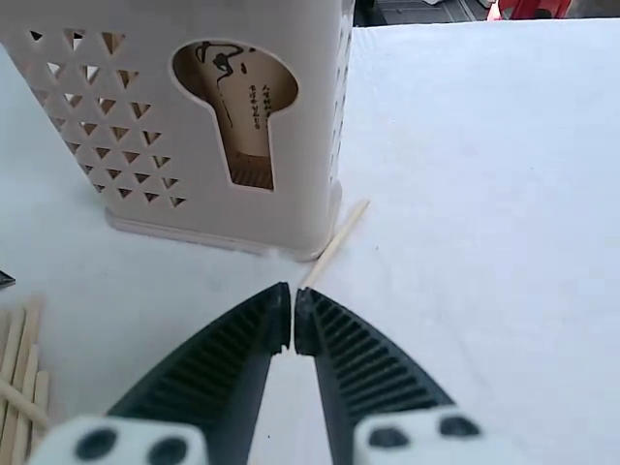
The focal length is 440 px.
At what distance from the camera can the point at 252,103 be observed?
17.0 centimetres

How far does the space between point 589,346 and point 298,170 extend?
175 millimetres

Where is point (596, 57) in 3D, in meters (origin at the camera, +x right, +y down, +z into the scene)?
(0.243, -0.154, 0.383)

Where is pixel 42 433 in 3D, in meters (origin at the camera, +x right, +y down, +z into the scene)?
(-0.127, 0.092, 0.199)

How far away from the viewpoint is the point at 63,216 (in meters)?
0.28

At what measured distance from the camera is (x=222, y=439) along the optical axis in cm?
7.9

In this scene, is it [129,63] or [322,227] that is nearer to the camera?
[129,63]

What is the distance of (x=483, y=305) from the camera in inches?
9.44

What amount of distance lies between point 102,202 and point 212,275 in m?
0.10

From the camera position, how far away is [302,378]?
0.707 ft

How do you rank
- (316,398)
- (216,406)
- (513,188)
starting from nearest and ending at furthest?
(216,406) → (316,398) → (513,188)

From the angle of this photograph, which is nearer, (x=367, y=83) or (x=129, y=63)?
(x=129, y=63)

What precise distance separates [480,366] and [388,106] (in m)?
0.21

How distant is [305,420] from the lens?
0.20 meters

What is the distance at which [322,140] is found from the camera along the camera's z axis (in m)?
0.18

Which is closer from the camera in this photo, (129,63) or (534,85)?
(129,63)

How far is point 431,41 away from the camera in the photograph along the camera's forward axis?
0.40 metres

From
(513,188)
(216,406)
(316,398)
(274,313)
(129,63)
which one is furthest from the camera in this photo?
(513,188)

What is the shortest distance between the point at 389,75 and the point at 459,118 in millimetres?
74

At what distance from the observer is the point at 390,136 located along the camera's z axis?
322mm

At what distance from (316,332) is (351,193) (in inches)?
7.17

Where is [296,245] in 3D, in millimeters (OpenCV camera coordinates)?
(-13, 7, 247)

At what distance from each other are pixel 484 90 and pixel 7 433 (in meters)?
0.38
